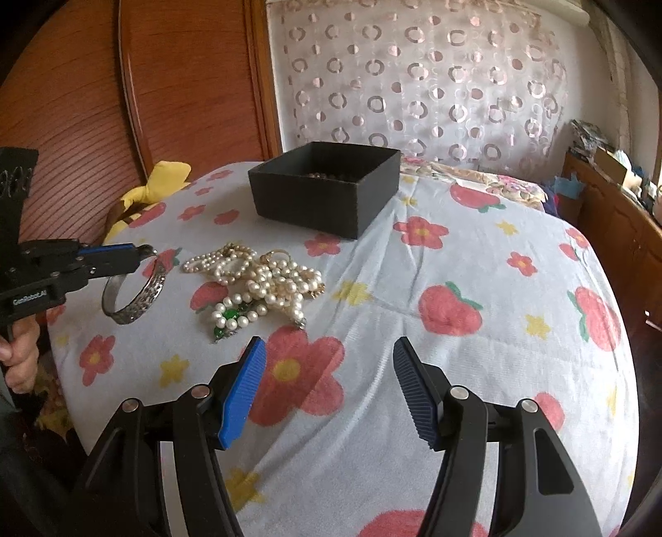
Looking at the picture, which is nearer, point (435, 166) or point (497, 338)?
point (497, 338)

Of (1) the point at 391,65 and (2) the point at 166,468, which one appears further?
(1) the point at 391,65

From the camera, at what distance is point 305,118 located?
1.917 m

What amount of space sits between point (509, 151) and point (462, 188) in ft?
5.952

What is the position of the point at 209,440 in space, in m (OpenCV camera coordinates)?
(-0.034, 0.047, 0.056)

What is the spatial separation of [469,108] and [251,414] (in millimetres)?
2099

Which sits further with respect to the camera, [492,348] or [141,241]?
[141,241]

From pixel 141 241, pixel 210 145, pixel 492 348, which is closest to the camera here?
pixel 492 348

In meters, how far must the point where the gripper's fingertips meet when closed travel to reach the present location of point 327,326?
0.036

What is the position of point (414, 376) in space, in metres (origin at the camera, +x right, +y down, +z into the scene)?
(0.032, 0.037, 0.089)

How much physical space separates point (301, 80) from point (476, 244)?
87.78 inches

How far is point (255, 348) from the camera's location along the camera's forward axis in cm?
10.5

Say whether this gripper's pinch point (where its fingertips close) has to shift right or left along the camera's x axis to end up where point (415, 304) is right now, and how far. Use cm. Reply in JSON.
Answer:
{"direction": "right", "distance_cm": 5.9}

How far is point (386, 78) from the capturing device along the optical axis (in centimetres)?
145.1

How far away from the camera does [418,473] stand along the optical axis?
0.092 metres

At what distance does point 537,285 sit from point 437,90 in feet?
6.308

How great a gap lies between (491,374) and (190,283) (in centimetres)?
24.5

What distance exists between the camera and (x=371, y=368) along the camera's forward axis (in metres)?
0.140

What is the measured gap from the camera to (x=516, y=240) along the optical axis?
222mm

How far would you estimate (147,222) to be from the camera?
320 mm

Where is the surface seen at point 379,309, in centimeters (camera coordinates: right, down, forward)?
(3.4, 2.1, 17.1)

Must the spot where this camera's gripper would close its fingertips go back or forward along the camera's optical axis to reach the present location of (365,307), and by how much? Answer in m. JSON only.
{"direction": "forward", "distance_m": 0.045}

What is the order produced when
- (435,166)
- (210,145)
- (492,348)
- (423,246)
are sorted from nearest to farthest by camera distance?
1. (492,348)
2. (423,246)
3. (210,145)
4. (435,166)

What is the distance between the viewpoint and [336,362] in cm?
14.5

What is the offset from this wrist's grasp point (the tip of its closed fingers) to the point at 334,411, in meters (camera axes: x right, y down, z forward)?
(0.001, 0.034, -0.007)

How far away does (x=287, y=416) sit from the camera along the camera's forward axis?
0.121 metres
